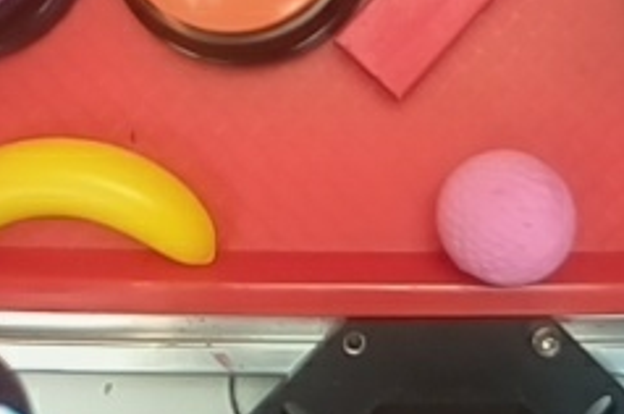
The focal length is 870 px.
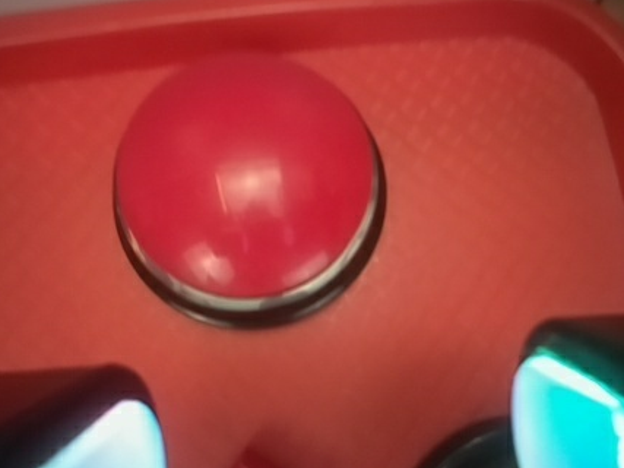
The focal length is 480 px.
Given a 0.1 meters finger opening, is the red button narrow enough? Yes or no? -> Yes
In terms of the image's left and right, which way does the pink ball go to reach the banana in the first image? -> left
